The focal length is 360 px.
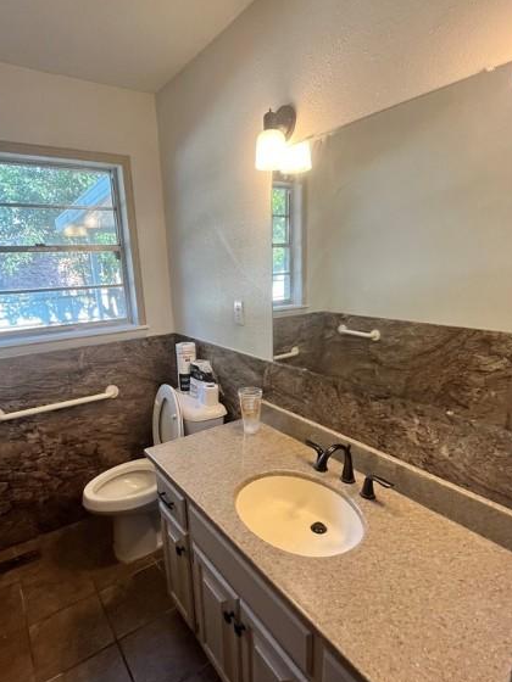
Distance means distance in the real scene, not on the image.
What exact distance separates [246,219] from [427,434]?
1110 mm

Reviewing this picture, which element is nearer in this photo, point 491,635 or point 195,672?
point 491,635

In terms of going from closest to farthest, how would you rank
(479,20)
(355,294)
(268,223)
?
(479,20) < (355,294) < (268,223)

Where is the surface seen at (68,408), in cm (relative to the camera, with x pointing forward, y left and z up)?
(203, 109, -40)

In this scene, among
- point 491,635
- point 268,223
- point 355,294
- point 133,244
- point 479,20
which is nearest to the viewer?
point 491,635

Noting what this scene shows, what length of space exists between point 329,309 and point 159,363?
1.34 metres

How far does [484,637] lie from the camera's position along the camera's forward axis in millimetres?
699

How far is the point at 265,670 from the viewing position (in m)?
0.94

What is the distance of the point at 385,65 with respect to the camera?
1.10 m

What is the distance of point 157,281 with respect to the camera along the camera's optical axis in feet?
7.50

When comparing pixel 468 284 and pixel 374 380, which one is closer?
pixel 468 284

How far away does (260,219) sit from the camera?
1.56 meters

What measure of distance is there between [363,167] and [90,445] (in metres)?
2.01

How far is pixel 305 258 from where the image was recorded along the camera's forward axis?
1.43m

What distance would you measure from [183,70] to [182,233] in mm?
759

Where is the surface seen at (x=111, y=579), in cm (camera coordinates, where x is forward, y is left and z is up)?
(176, 75, -123)

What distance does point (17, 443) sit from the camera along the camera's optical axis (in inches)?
74.2

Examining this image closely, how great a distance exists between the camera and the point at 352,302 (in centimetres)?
129

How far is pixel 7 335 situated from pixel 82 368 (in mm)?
412

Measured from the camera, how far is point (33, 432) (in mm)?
1928

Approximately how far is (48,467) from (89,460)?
9.0 inches

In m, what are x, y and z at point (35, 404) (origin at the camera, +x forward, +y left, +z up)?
(1.92, 1.22, -0.36)

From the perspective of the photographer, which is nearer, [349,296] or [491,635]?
[491,635]
